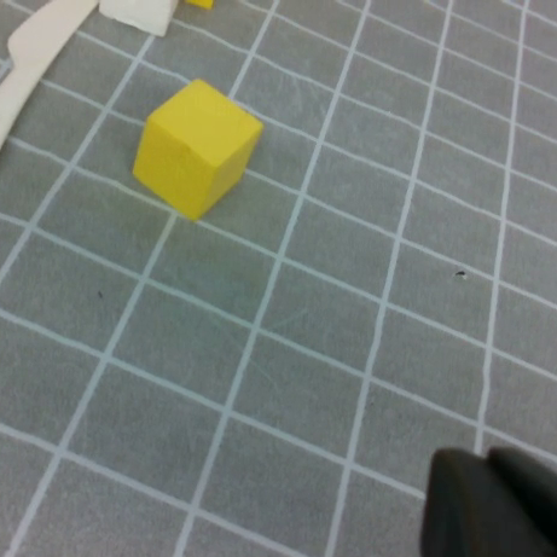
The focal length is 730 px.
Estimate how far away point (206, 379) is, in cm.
27.3
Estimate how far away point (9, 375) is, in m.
0.26
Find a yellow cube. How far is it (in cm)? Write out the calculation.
Location: (198, 148)
Edge pixels: (158, 195), (229, 99)
Apparent span = √((229 - 158)² + (195 - 99)²) = 119 px
True span ≈ 4.9 cm
Distance = focal length × true span / apparent span = 730 × 4.9 / 119 = 30.1 cm
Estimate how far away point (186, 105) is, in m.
0.29
